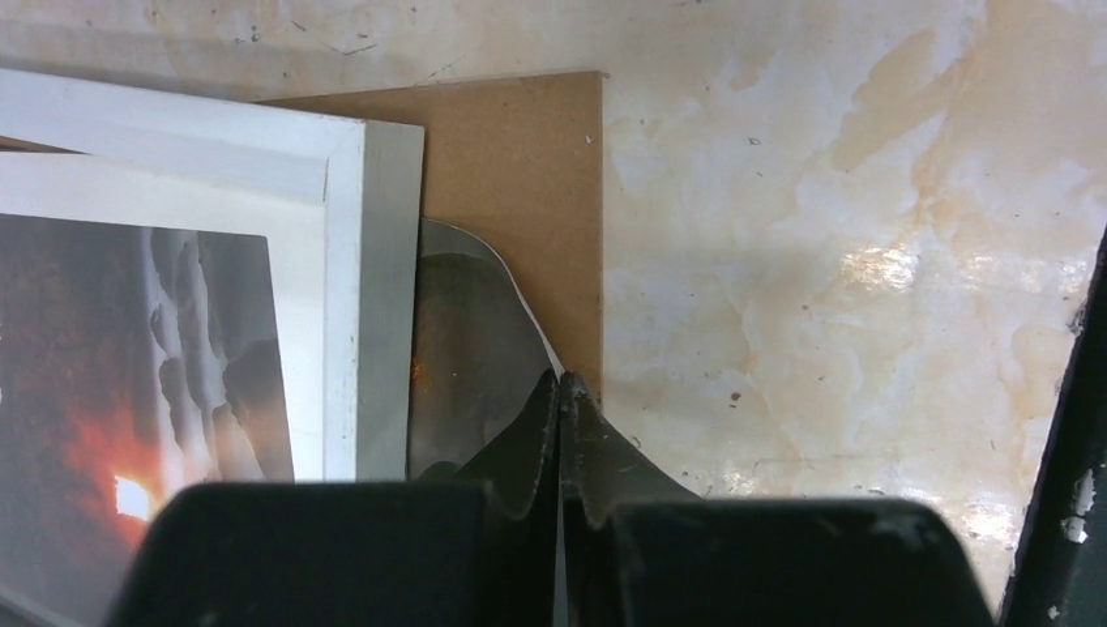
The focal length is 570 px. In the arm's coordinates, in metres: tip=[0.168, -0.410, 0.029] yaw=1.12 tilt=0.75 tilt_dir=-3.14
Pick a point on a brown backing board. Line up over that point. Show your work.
Brown backing board: pixel (513, 169)
Spot straight below the gripper: (580, 372)
Error right in the image ≈ -0.019 m
Error up in the image ≈ 0.057 m
Image right, in the arm's axes = (cos(yaw), sin(yaw)) = (cos(1.12), sin(1.12)) = (0.436, 0.900)
Image up, in the arm's axes = (-sin(yaw), cos(yaw)) = (-0.900, 0.436)
Move = error right * image right + error up * image up = -0.019 * (0.436, 0.900) + 0.057 * (-0.900, 0.436) = (-0.060, 0.008) m
Goal = tip + move = (0.168, -0.410) + (-0.060, 0.008) = (0.108, -0.402) m
Distance to move = sqrt((-0.060)^2 + 0.008^2) = 0.061 m
Lined up to begin with (within 0.02 m)? 0.061 >= 0.02, so no
